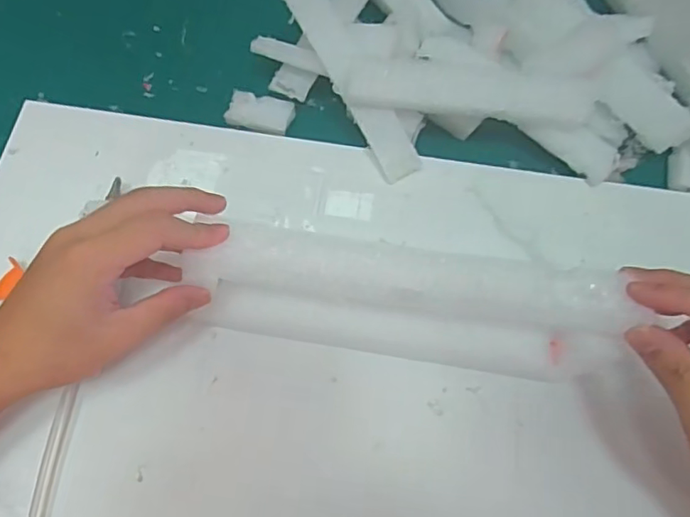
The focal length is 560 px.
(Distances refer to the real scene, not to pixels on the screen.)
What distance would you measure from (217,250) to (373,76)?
0.184m

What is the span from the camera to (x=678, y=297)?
0.291 meters

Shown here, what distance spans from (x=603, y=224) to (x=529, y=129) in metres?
0.088

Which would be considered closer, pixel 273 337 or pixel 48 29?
pixel 273 337

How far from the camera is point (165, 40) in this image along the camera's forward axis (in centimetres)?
48.3

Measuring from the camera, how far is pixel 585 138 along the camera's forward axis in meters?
0.456

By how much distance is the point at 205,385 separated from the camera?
1.156ft

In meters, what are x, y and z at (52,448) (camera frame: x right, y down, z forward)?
(-0.175, 0.114, 0.314)

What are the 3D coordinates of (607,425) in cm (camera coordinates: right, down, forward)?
(16.1, 10.4, 37.7)

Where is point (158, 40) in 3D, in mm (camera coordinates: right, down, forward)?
(-167, -193, 482)

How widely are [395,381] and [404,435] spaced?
3.4cm

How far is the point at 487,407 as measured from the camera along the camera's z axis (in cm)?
37.5

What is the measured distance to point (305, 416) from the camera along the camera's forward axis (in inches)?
14.10

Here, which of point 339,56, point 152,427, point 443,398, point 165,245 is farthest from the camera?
point 339,56

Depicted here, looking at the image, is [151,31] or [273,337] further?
[151,31]

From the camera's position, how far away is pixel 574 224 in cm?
44.0

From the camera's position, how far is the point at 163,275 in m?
0.347

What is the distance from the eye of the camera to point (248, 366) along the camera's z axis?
1.181ft

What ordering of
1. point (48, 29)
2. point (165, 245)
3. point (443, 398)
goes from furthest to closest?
1. point (48, 29)
2. point (443, 398)
3. point (165, 245)

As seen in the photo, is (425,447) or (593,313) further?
(425,447)

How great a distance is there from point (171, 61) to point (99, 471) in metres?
0.338

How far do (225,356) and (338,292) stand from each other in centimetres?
10.1

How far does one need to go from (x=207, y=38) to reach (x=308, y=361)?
304 millimetres
